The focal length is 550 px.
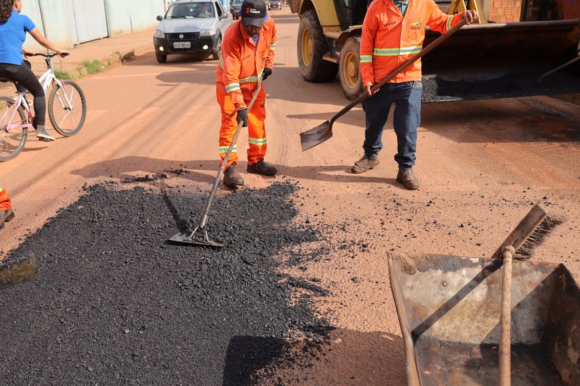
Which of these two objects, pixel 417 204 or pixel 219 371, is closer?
pixel 219 371

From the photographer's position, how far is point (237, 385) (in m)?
2.79

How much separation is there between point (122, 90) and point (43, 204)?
663cm

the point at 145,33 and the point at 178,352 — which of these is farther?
the point at 145,33

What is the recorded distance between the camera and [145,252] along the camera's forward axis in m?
4.21

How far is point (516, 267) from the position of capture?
2832mm

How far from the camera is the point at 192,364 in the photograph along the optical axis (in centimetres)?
293

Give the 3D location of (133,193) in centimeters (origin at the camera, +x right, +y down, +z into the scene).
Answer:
(-159, 0, 546)

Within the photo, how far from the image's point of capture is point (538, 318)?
2.85m

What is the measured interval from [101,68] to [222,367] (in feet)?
42.4

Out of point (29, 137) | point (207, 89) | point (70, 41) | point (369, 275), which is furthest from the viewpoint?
point (70, 41)

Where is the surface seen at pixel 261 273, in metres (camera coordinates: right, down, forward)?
(-0.21, 0.58, 3.93)

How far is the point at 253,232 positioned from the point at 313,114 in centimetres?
444

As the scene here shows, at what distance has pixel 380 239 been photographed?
14.7 feet

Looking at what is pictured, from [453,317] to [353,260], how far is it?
4.36 ft

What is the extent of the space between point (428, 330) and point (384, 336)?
16.5 inches

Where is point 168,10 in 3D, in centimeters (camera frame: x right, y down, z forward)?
(-353, -526, 1574)

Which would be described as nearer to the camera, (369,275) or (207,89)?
(369,275)

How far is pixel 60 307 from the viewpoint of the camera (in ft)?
11.3

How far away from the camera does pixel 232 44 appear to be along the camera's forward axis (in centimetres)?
524

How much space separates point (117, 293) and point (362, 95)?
3.18 m

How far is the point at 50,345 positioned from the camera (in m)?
3.06

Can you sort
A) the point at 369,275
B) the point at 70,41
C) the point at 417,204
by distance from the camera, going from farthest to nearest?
the point at 70,41
the point at 417,204
the point at 369,275
